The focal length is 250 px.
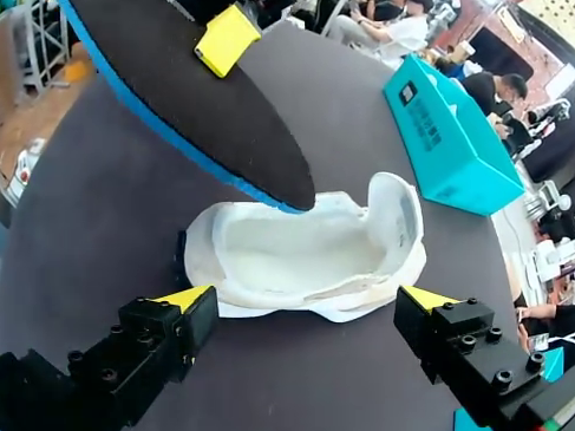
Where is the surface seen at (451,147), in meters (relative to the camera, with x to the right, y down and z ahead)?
(0.296, -0.121, 0.367)

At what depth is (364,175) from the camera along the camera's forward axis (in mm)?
396

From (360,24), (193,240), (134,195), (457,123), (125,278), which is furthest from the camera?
(360,24)

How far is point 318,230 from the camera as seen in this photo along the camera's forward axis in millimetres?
219

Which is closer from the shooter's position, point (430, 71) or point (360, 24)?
point (430, 71)

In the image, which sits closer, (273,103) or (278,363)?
(278,363)

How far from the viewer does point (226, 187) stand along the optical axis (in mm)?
298

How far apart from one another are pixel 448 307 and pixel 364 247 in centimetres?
14.0

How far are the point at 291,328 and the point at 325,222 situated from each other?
123 millimetres

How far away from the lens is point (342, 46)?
66.3 cm

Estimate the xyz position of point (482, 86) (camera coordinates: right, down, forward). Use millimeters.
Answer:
(1314, -860, 1130)

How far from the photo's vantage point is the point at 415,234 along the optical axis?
14.3 centimetres

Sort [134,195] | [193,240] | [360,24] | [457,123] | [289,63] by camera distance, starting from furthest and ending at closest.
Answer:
[360,24] > [289,63] > [457,123] > [134,195] > [193,240]

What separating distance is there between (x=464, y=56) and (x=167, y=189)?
577.9cm

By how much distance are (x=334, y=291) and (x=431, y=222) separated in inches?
13.11

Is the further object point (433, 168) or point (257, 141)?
point (433, 168)

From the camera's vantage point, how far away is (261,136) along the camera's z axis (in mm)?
111

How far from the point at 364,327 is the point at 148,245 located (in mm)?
265

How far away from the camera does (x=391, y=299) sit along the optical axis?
25.3 centimetres

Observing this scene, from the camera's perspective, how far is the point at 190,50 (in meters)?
0.09

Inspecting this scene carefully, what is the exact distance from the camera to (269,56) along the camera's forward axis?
0.47m

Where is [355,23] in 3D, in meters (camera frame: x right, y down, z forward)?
(0.569, -1.682, 1.637)

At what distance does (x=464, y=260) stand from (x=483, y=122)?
1.472ft
